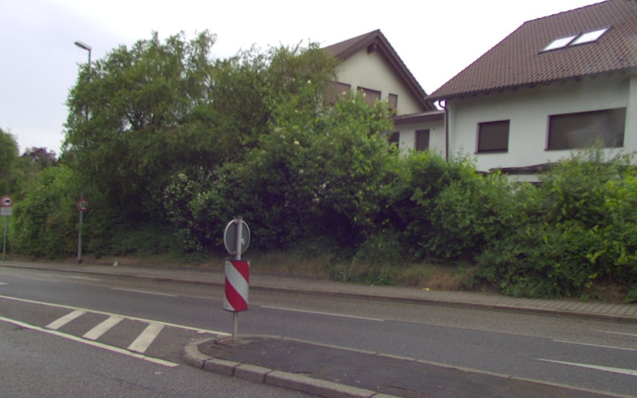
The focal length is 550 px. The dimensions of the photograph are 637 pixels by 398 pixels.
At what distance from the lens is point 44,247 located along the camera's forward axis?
2846cm

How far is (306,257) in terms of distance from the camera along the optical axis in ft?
59.4

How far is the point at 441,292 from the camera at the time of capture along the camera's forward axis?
14493mm

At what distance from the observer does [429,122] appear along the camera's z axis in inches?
1153

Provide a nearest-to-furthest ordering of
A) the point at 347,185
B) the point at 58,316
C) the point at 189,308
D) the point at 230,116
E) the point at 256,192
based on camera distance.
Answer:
the point at 58,316 → the point at 189,308 → the point at 347,185 → the point at 256,192 → the point at 230,116

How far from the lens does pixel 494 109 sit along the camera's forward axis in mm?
24827

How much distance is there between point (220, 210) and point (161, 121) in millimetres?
5975

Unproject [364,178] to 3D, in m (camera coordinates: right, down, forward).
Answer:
(1.33, -0.58, 16.51)

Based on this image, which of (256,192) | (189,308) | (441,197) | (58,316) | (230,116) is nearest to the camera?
(58,316)

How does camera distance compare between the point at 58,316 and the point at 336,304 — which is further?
the point at 336,304

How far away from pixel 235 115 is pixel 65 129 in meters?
8.86

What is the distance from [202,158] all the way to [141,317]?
12.5 metres

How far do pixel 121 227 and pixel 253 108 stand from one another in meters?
9.92

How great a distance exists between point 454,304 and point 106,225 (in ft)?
60.1

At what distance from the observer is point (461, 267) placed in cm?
1536

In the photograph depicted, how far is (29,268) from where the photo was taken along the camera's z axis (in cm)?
2920

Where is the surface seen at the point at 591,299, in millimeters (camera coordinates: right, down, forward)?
(5917, 2131, 12454)

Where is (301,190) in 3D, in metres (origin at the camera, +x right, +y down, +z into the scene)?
(-0.55, -0.26, 17.11)

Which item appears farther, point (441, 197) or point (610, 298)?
point (441, 197)

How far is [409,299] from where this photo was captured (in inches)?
534

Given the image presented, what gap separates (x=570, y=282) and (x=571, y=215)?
1.58 metres

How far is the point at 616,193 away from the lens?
13.4 m
